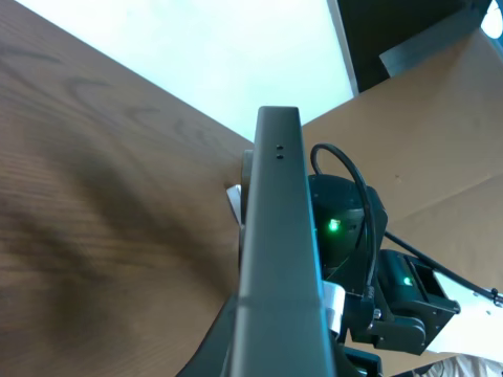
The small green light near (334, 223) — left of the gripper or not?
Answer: No
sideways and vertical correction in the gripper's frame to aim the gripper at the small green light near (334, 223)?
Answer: Right 3.9 centimeters; down 5.5 centimeters
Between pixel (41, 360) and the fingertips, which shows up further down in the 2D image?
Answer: Pixel (41, 360)
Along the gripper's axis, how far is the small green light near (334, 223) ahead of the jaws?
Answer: 13.4 centimeters
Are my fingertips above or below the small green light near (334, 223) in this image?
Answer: Below
